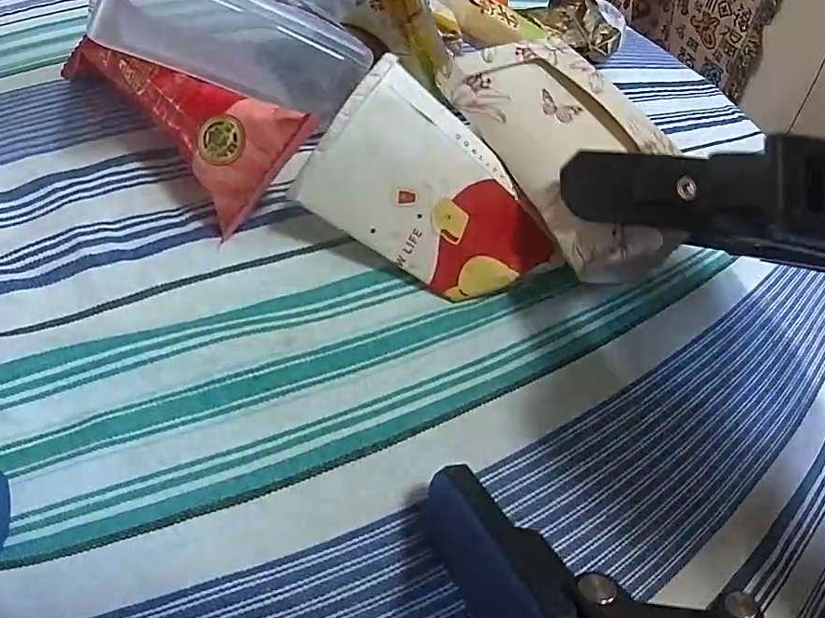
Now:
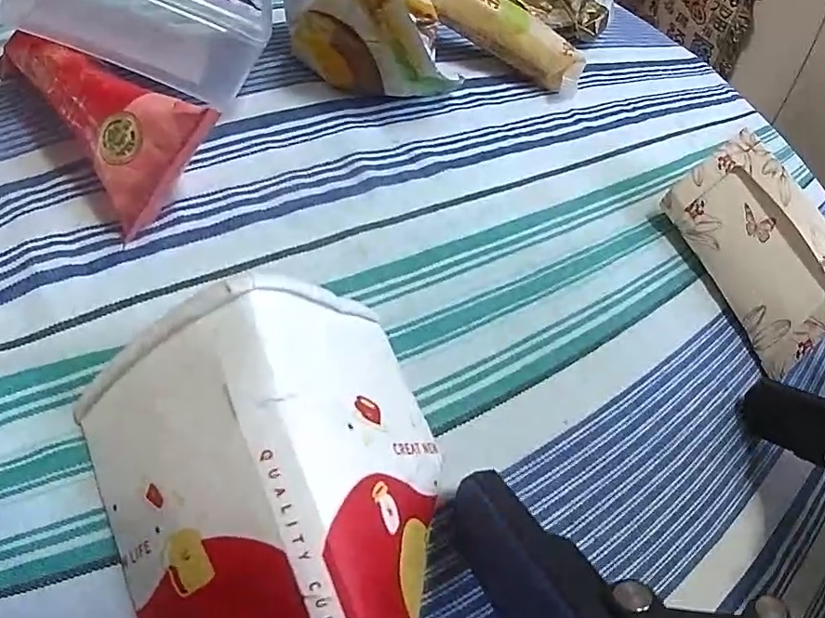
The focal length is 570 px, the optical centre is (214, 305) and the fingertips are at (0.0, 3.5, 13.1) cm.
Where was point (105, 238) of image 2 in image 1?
[151, 226]
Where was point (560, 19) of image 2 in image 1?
[574, 40]
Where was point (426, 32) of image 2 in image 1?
[451, 47]
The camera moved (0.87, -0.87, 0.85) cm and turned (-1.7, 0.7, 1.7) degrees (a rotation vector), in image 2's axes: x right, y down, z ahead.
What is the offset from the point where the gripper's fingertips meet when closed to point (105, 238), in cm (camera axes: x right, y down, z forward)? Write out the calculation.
Same point in image 1: (151, 226)
Lens distortion: small
Corrected for the turn = (151, 226) rotated by (1.7, -0.7, -1.7) degrees = (141, 211)
Shift in x = 141 - 105 = 36 px
Pixels from centre = 141 - 214 = -73 px
Depth = (focal length · move right - pixels from centre · move ahead) / shift = (570 · 0.87 - (-73) · 0.85) / 36 = (495.9 - (-62.05)) / 36 = 557.95 / 36 = 15.5 cm
Right of the camera = (x - centre x) · depth / focal length = (105 - 214) · 15.5 / 570 = -3.0 cm
Down from the camera = (y - centre y) · depth / focal length = (238 - 305) · 15.5 / 570 = -1.8 cm
Offset = (right, down, depth) - fingertips = (-3.0, -1.8, 15.5) - (0.0, 3.5, 13.1) = (-3.0, -5.3, 2.4) cm
Between the fingers? no
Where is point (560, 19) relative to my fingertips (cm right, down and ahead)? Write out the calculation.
Same point in image 1: (574, 40)
Lens distortion: too large to triangulate
Depth by eye ≈ 22.1 cm
Right of the camera ≈ 17.4 cm
Down from the camera ≈ -14.4 cm
Offset = (right, down, depth) - fingertips = (17.4, -14.4, 22.1) - (0.0, 3.5, 13.1) = (17.4, -17.9, 9.0) cm
Between the fingers? no
